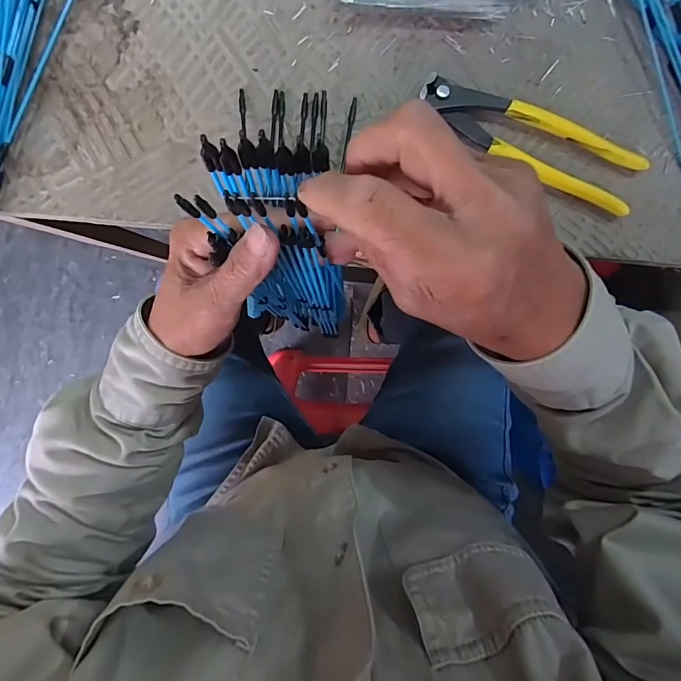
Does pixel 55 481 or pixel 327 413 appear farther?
pixel 327 413

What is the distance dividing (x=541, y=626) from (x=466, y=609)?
36mm

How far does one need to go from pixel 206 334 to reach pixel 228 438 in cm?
29.9

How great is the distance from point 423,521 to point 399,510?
0.096ft

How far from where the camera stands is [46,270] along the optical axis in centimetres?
107.7

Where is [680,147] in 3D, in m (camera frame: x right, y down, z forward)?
(0.246, -0.141, 0.296)

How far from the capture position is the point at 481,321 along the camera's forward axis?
0.525ft

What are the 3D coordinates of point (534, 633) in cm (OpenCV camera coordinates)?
(8.5, 12.4, 21.0)

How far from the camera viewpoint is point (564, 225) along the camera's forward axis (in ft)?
1.00

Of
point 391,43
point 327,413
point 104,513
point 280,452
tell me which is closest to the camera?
point 104,513

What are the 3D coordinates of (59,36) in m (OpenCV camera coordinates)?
(-0.211, -0.229, 0.305)

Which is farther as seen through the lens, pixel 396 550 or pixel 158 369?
pixel 396 550

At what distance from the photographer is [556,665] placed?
0.663ft

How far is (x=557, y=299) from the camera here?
0.17m

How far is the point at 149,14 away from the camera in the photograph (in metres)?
0.30

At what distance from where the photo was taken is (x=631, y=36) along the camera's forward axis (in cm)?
29.3

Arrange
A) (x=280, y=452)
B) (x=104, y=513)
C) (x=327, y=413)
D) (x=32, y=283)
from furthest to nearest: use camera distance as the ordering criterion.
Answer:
1. (x=32, y=283)
2. (x=327, y=413)
3. (x=280, y=452)
4. (x=104, y=513)

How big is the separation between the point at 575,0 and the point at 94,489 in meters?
0.46

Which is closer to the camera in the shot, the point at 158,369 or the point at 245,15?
the point at 158,369

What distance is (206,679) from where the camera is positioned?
211 millimetres

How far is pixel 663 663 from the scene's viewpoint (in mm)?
203

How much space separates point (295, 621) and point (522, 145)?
32.6cm

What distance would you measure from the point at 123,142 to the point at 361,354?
794 mm
